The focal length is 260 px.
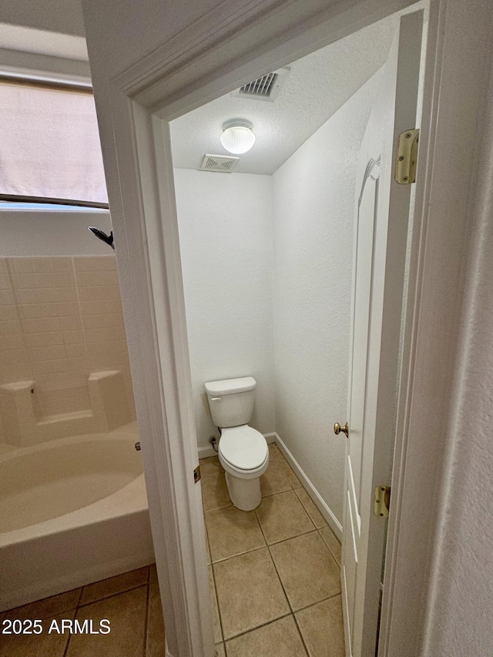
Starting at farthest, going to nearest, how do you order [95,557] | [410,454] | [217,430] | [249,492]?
[217,430]
[249,492]
[95,557]
[410,454]

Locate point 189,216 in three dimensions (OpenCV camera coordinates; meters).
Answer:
(-0.42, -0.82, 1.89)

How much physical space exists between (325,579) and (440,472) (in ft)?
4.32

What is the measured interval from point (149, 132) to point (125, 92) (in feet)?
0.26

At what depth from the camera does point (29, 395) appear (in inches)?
69.4

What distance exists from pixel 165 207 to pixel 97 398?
1.74m

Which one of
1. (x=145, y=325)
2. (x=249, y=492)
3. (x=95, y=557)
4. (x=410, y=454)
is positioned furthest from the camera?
(x=249, y=492)

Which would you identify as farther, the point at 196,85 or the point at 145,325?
the point at 145,325

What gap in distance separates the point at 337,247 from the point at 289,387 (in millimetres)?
1151

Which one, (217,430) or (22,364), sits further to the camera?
(217,430)

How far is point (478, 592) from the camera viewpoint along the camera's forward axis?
0.39 metres

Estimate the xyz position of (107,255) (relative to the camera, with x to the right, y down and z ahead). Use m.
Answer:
(-0.99, -0.52, 1.83)

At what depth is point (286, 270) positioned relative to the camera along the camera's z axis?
75.5 inches

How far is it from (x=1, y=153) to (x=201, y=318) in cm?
150

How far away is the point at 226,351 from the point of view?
2164 millimetres

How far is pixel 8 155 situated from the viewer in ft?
4.86

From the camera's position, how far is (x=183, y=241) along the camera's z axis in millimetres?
1903

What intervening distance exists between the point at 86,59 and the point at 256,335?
190cm

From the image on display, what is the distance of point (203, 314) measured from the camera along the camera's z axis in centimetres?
206

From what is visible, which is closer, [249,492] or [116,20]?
[116,20]

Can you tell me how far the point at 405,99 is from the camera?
481 millimetres

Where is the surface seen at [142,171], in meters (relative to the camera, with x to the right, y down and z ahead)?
(-0.25, -0.38, 0.62)

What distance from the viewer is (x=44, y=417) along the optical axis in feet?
6.08
